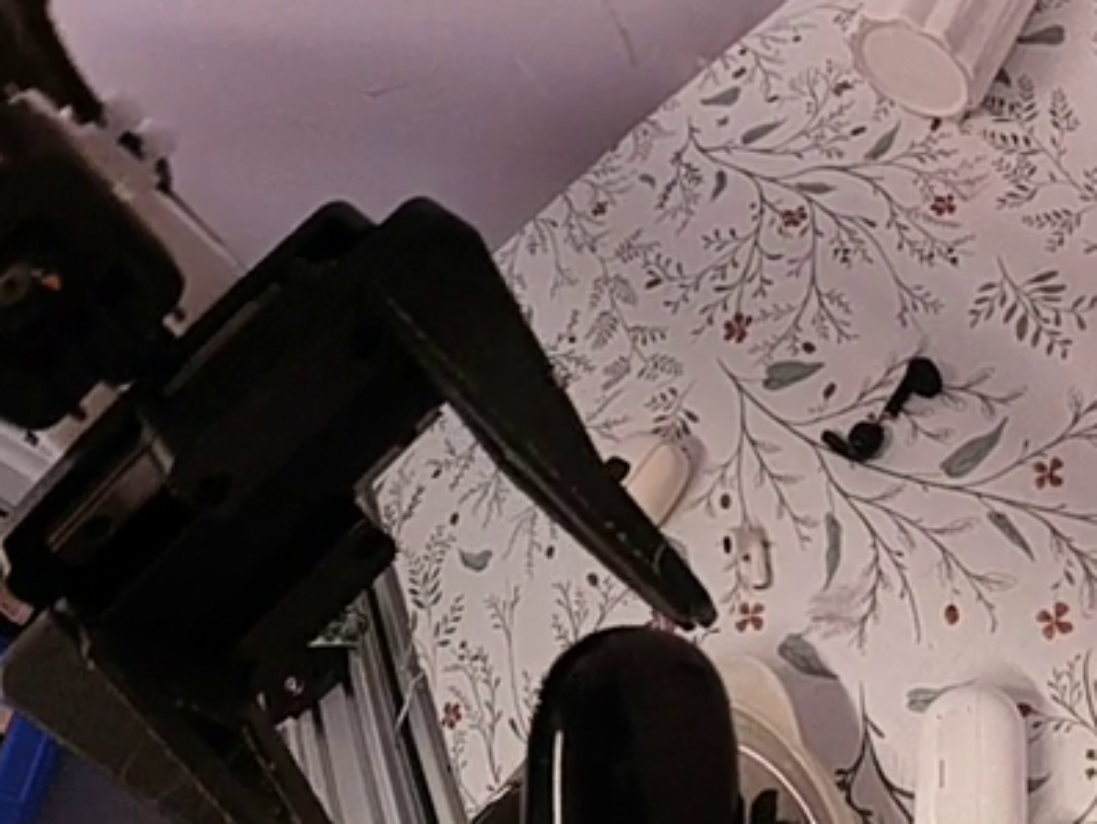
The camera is 339 mm above the table.
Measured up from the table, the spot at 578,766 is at 270 mm.
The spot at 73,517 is 282 mm above the table.
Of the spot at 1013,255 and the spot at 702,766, the spot at 702,766 is higher.
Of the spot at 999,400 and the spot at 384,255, the spot at 999,400 is lower.
